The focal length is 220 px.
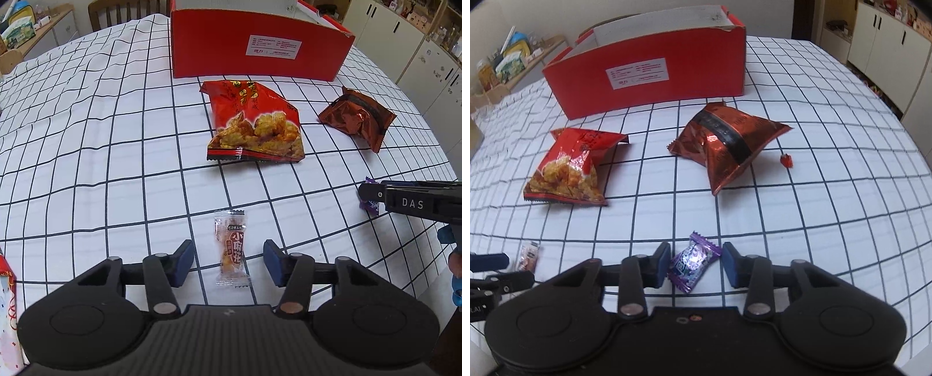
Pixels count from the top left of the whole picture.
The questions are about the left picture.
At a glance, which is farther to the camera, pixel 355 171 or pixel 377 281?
pixel 355 171

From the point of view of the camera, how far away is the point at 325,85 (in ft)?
1.03

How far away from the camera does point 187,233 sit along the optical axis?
178 millimetres

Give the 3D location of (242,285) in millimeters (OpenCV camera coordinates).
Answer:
(11, 74, 163)

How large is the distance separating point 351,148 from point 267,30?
19.2cm

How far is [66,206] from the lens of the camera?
17.0cm

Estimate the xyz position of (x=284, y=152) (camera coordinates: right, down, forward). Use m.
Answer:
(0.055, -0.039, 0.204)

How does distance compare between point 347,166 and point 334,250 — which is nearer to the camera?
point 334,250

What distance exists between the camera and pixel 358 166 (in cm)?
23.7

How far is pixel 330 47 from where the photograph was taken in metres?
0.25

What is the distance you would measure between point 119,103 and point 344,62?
485 mm

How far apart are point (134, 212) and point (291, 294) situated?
155 mm

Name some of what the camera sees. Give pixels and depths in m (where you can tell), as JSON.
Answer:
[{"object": "small clear-wrapped twist snack", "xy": [232, 250]}, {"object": "bench", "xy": [86, 173], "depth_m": 0.189}, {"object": "red rice-cracker bag", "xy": [254, 122], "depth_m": 0.175}, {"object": "brown foil packet", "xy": [358, 118], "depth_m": 0.225}, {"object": "red box", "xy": [256, 43], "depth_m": 0.239}]

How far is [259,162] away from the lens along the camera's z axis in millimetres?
220

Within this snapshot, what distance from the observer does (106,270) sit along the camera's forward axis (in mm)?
84

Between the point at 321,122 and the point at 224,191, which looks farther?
the point at 321,122

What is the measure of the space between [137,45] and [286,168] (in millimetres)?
362

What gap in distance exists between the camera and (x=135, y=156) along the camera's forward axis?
0.21m
